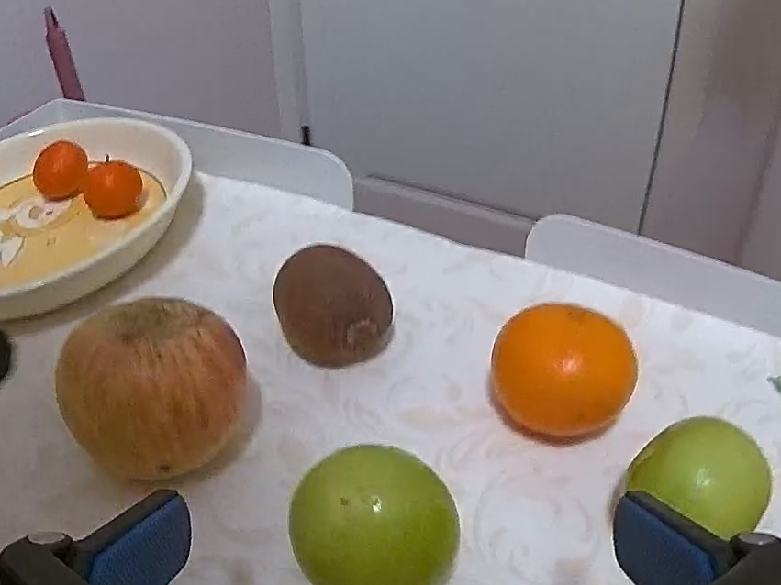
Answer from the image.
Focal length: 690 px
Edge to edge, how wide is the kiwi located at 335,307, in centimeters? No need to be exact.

5 cm, roughly.

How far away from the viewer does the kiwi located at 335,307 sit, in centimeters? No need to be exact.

That's 29 cm.

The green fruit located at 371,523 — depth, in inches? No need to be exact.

Around 8 in.

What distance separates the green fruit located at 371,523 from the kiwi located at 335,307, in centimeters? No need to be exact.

About 12 cm.

